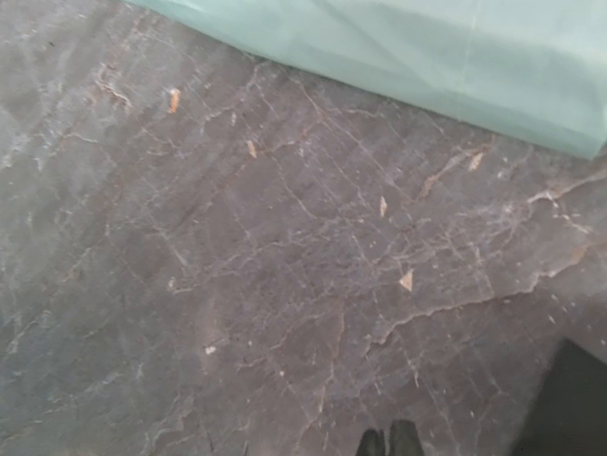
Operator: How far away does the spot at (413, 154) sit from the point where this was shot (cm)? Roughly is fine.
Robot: Around 13 cm
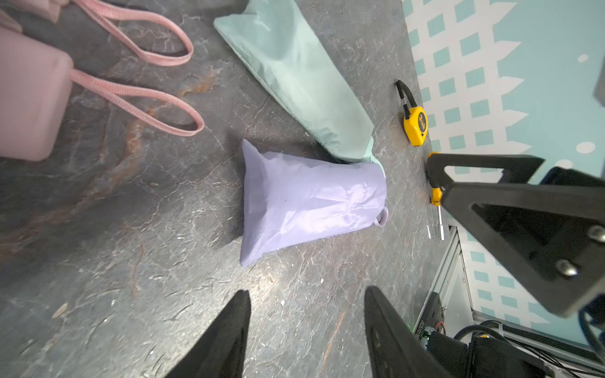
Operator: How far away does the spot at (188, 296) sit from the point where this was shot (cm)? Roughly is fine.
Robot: Around 15 cm
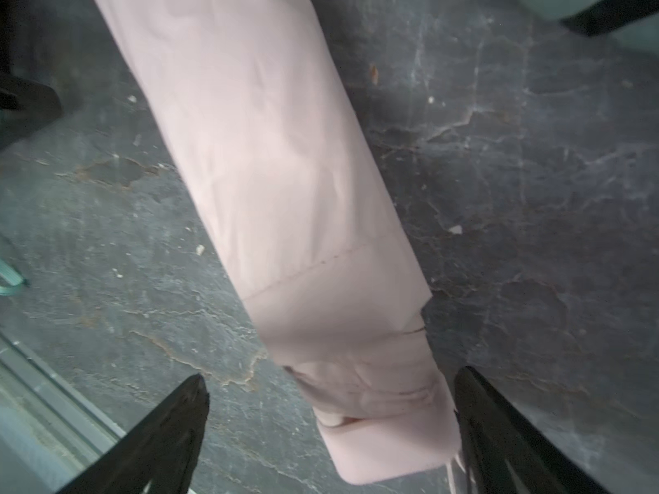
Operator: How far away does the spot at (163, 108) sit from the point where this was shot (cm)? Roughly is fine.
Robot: Around 10 cm
